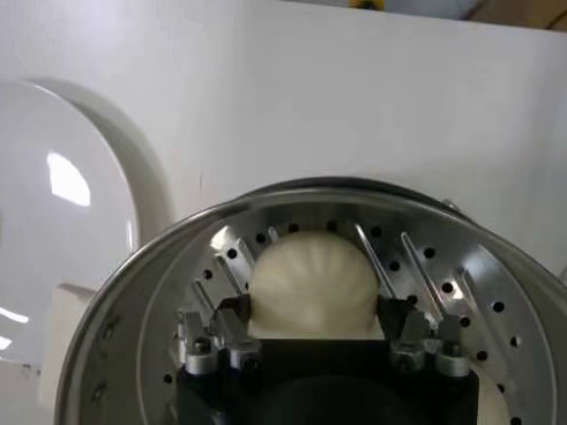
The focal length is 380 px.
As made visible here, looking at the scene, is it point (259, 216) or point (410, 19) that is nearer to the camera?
point (259, 216)

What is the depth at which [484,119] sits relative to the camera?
0.351m

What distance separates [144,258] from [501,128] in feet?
1.101

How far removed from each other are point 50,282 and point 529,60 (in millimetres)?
561

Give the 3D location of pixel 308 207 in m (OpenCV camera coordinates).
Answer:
(0.016, -0.003, 0.238)

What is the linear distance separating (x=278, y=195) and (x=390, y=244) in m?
0.099

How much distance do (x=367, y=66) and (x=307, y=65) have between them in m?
0.058

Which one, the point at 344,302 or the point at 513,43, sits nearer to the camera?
the point at 344,302

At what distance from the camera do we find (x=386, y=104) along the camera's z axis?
36.4 centimetres

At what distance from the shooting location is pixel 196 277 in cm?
26.5

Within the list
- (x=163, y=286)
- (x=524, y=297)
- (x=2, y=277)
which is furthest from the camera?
(x=2, y=277)

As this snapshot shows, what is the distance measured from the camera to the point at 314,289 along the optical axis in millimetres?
232

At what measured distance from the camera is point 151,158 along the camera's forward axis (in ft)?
1.348

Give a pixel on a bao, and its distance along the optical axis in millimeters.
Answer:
(312, 284), 232 millimeters

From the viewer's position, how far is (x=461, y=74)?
1.149 feet

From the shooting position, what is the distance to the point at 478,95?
13.77 inches

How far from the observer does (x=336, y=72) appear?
36.8 cm

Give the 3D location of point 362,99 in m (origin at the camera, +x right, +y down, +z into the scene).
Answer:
(0.077, -0.110, 0.367)
